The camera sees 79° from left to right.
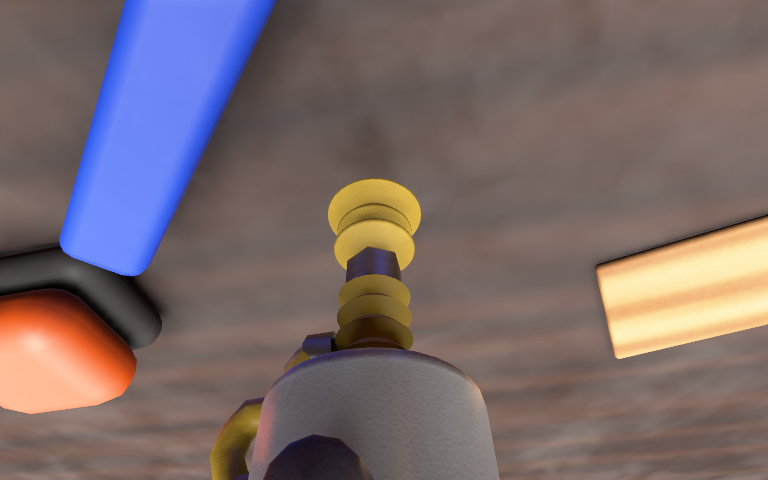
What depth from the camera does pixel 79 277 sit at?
159 millimetres

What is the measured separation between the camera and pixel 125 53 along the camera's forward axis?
0.098 metres

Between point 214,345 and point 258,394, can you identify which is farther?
point 258,394

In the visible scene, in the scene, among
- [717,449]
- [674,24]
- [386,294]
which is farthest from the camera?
[717,449]

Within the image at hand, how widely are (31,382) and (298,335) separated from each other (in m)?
0.097

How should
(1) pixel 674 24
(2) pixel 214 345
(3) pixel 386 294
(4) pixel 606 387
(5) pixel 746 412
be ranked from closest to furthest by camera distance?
(3) pixel 386 294 → (1) pixel 674 24 → (2) pixel 214 345 → (4) pixel 606 387 → (5) pixel 746 412

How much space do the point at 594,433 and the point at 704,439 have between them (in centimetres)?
7.4

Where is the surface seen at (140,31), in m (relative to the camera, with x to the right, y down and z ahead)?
(-0.050, -0.043, 0.095)

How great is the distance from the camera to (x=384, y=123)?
0.454ft

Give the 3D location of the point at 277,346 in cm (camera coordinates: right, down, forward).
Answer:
(-5.0, 5.0, 21.6)

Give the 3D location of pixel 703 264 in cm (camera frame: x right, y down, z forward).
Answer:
(12.2, 0.9, 17.6)

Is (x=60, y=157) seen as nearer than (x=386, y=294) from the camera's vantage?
No

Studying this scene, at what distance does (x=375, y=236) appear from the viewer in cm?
10.9

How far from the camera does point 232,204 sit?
159 millimetres

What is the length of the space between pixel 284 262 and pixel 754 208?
170 millimetres

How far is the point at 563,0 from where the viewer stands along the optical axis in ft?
0.380

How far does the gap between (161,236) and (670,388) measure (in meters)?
0.258

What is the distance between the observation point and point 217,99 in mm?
107

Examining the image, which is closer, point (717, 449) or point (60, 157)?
point (60, 157)

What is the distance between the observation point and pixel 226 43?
9.7 centimetres

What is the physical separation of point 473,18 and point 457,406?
9.6 cm

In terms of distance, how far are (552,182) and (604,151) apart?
18 mm

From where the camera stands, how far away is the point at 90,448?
0.948 ft
